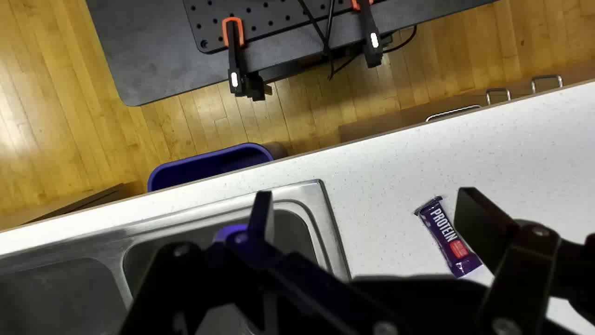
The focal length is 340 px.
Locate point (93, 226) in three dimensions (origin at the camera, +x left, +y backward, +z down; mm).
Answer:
(377, -616, 114)

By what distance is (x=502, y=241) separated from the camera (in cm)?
12.1

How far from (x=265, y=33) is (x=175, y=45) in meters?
0.139

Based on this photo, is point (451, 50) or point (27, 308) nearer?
point (27, 308)

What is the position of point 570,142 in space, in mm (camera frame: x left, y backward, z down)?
(-414, -520, -33)

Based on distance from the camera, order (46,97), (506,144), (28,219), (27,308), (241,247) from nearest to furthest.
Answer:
(241,247) → (506,144) → (27,308) → (28,219) → (46,97)

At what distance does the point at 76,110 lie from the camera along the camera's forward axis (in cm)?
148.6

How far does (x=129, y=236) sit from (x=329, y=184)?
0.374 meters

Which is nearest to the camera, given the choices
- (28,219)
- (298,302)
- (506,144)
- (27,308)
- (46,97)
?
(298,302)

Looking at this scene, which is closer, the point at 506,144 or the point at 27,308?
the point at 506,144

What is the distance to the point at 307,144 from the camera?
4.673 ft

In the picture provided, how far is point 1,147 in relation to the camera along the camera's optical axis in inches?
60.92

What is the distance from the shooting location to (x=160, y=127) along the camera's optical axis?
1465 millimetres

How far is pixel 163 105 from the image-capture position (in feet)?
4.749

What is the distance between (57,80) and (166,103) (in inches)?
19.43

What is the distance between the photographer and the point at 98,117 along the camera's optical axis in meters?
1.483

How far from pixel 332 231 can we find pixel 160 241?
0.318 m

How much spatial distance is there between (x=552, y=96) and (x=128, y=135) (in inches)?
58.73

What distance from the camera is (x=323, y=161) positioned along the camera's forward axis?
55.8 centimetres

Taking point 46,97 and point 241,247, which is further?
point 46,97

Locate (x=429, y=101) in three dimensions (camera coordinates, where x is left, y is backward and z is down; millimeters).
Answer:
(-515, -1353, -249)

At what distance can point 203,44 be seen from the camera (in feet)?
1.665

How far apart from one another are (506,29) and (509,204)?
3.382 feet
